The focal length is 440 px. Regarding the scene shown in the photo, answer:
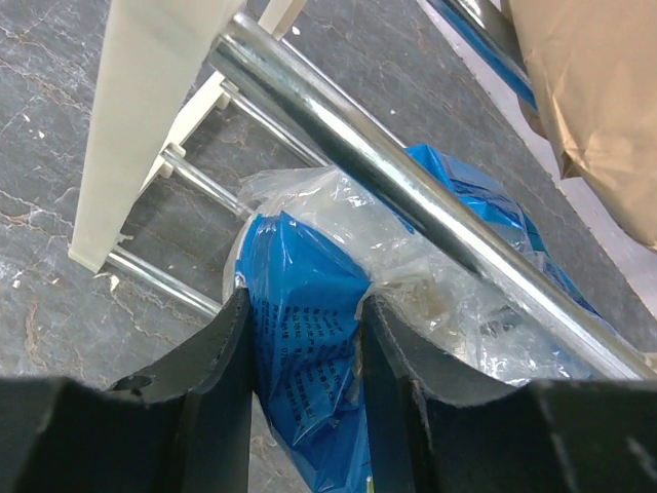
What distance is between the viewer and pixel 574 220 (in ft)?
1.53

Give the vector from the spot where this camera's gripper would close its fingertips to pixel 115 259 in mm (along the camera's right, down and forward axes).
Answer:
(-105, -11, 77)

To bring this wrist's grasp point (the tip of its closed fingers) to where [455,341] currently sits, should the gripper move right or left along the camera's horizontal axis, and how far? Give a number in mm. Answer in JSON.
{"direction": "right", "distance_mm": 44}

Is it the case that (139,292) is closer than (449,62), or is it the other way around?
(139,292)

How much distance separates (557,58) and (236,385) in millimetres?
91

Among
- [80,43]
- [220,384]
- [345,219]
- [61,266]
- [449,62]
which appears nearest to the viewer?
[220,384]

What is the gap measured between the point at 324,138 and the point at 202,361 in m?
0.05

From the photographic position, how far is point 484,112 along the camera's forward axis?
429 mm

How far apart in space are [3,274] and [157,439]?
202 mm

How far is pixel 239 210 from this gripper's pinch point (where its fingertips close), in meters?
0.13

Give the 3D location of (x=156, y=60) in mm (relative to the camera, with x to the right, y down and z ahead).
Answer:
(-30, -33, 77)

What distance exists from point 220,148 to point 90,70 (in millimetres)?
82

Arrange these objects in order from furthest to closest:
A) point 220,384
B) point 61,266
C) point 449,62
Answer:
point 449,62, point 61,266, point 220,384

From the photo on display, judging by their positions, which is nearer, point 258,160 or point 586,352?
point 586,352

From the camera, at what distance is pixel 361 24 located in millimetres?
370

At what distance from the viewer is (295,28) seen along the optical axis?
0.33 m

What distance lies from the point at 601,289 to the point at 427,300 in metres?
0.41

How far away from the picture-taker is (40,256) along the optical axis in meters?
0.21

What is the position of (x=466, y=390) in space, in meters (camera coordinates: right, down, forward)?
(0.021, 0.022, 0.068)

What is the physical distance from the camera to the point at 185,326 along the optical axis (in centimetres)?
23.8

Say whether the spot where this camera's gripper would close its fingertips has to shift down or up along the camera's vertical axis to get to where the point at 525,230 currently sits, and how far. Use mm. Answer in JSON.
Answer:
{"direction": "up", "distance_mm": 23}

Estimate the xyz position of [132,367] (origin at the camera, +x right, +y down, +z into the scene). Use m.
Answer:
(-0.099, 0.061, 0.220)

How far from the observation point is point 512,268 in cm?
9.8

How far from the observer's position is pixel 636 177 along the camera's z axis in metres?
0.09

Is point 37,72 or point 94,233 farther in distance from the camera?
point 37,72

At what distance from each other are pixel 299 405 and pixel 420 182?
7.3 cm

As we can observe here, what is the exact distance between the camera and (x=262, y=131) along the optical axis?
294mm
